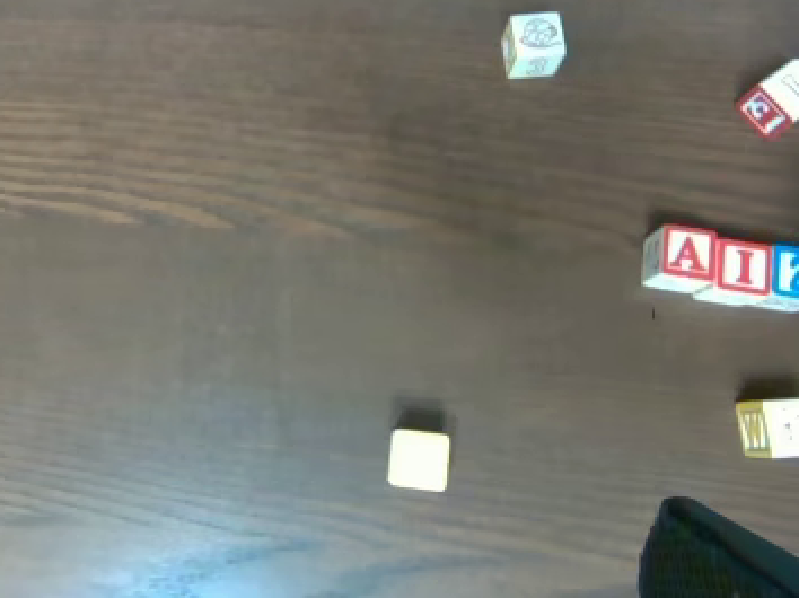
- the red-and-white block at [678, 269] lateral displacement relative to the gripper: right 8.3 inches
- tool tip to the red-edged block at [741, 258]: 15.7 inches
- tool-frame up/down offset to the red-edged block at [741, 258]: down 3.9 inches
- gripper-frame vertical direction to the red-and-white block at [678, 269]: down
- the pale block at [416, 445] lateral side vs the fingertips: right
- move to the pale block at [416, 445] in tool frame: right 2.5 inches; down 7.3 inches; forward 9.6 inches
